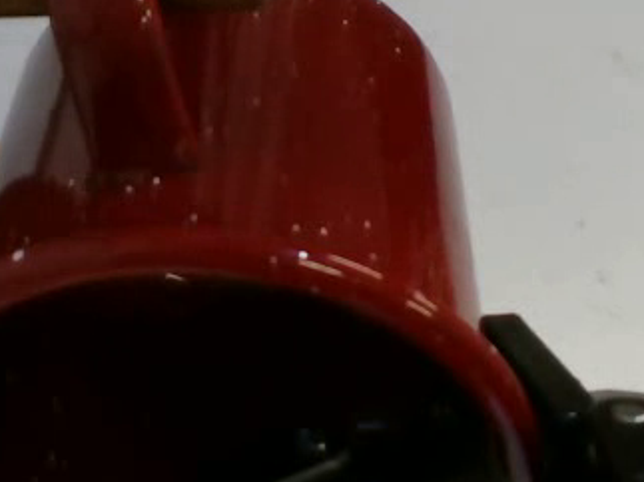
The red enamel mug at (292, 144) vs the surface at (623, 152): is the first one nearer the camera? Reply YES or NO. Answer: YES
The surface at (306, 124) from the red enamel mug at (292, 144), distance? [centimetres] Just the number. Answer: 0.5
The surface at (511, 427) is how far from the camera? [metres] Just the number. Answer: 0.148
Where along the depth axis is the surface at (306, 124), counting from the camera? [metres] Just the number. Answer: 0.153
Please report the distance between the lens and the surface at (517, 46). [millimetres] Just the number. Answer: 429
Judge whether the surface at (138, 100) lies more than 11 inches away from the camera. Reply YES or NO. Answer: NO
